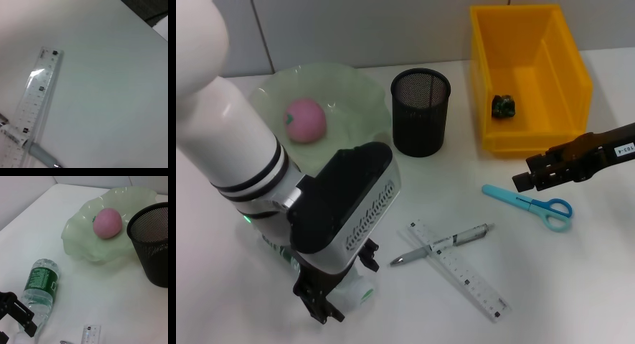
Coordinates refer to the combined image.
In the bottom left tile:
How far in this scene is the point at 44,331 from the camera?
389mm

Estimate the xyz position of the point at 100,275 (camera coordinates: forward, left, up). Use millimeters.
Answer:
(418, -33, -31)

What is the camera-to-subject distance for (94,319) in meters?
0.357

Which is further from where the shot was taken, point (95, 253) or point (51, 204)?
point (51, 204)

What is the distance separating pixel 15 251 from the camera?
2.117 ft

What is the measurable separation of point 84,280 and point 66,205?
35.0 centimetres

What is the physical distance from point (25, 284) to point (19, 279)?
3.5cm

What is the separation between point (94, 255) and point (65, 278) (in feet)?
0.262

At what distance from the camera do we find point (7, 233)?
763 millimetres

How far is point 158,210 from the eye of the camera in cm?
32.0

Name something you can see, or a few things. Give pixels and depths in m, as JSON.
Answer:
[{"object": "bottle", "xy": [42, 287], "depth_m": 0.398}]

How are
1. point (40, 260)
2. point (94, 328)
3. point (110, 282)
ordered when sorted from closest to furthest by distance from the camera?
point (94, 328), point (110, 282), point (40, 260)

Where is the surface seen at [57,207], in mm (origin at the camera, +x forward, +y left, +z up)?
(713, 88, 176)

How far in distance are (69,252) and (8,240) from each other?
36.7 centimetres

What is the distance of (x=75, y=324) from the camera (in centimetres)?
36.7

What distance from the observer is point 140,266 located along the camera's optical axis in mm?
388

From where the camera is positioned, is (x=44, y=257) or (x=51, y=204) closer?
(x=44, y=257)

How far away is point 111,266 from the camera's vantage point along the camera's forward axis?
1.383 ft
